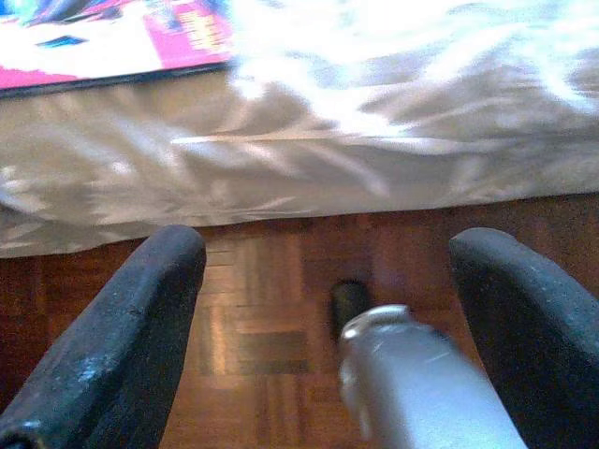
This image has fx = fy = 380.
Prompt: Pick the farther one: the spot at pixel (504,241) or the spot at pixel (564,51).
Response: spot at pixel (564,51)

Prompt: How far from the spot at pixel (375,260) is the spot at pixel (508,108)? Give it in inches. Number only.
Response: 16.6

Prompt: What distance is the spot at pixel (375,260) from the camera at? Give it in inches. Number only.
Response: 26.0

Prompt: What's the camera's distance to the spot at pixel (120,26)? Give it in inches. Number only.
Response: 10.4

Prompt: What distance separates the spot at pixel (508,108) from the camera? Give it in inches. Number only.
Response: 10.4

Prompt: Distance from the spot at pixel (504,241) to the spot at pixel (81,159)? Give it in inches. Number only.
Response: 12.3

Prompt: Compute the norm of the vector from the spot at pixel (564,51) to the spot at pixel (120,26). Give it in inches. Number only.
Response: 12.0

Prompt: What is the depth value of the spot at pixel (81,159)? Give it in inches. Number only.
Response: 11.8

